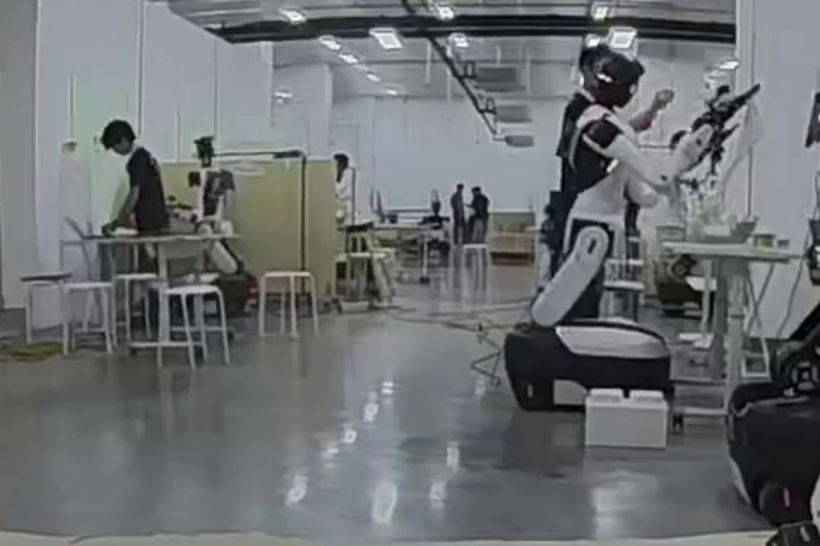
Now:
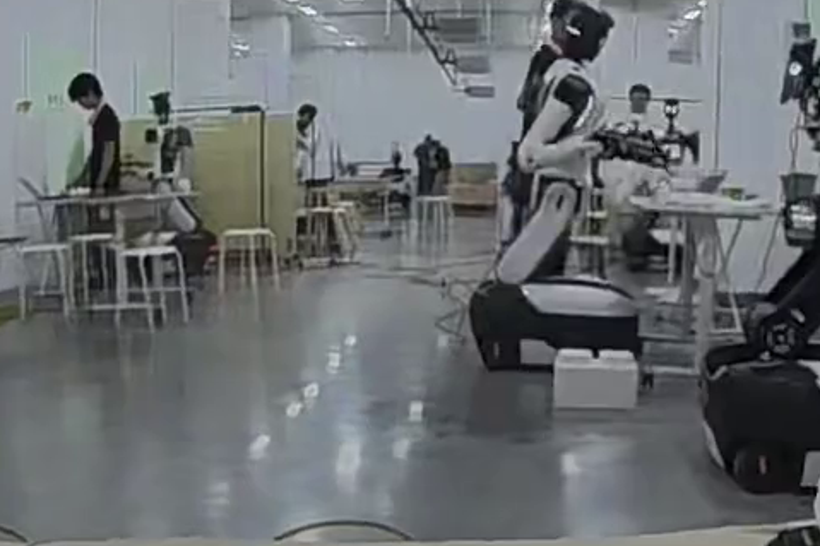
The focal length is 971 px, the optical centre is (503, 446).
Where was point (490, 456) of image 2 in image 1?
[522, 490]
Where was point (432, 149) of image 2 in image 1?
[471, 198]
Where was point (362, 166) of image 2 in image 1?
[401, 214]
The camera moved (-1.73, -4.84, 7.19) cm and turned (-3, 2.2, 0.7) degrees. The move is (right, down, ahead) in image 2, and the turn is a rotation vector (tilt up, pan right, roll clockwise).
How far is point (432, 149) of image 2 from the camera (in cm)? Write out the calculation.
Match in image 1: (471, 198)
Lens distortion: too large to triangulate
Estimated depth ≈ 661.9 cm
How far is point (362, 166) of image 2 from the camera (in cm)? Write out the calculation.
Match in image 1: (401, 214)
Lens distortion: too large to triangulate
Estimated depth ≈ 674.8 cm
